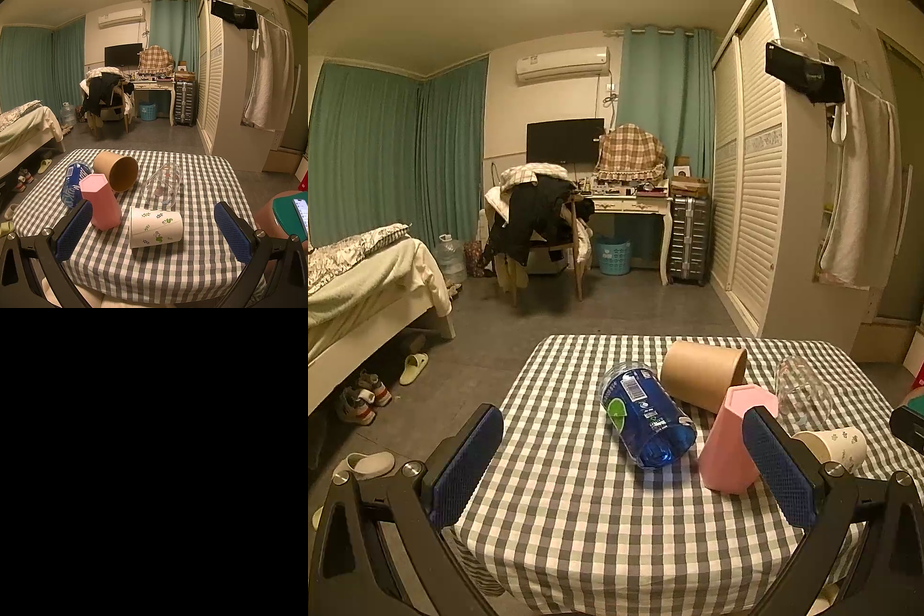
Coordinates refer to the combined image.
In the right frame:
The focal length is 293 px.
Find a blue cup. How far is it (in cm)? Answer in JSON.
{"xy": [647, 420], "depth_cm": 25.6}
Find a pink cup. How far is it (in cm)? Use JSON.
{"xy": [733, 441], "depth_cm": 21.5}
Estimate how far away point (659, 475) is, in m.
0.263
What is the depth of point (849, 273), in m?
1.010
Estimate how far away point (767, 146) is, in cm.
118.6
